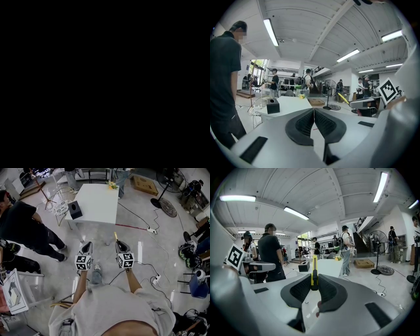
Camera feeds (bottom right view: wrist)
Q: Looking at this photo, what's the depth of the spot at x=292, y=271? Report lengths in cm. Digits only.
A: 256.4
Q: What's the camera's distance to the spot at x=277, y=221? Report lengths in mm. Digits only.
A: 2136
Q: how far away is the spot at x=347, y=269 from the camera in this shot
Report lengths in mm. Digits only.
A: 1624
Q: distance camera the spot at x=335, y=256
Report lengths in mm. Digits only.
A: 1059
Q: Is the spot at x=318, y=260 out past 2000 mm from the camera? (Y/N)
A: N
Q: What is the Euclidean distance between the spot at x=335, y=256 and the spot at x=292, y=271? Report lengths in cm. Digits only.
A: 254.7
